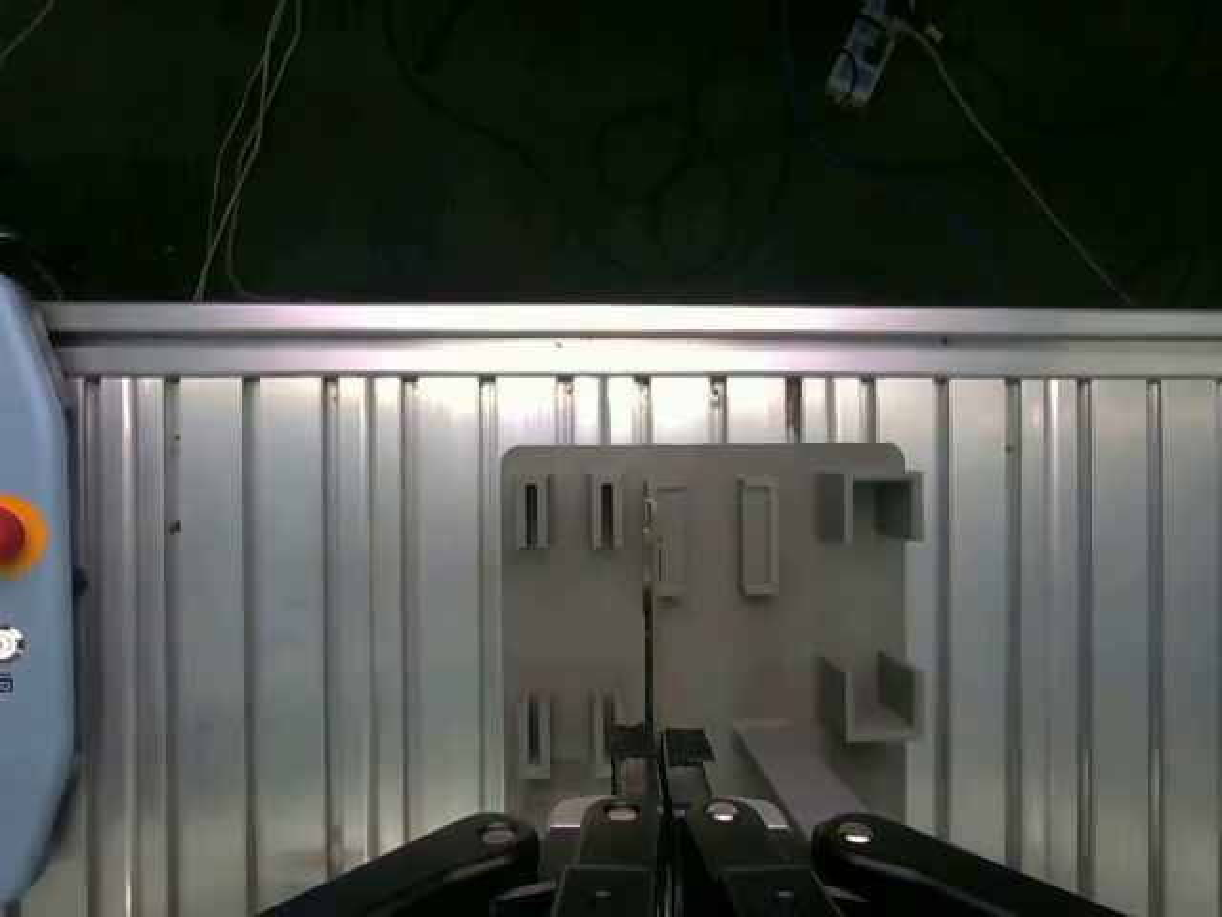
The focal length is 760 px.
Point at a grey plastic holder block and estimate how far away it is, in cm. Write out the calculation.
Position in the image: (778, 625)
Edges: (503, 636), (904, 629)
Apparent size = sqrt((904 - 503)**2 + (636 - 629)**2) = 401 px
Actual size ~ 20.6 cm
Distance from the camera = focal length * actual size / apparent size = 760 * 20.6 / 401 = 39.0 cm
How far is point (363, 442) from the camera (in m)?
0.386
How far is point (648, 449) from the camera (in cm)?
38.5
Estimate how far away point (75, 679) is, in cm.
35.5
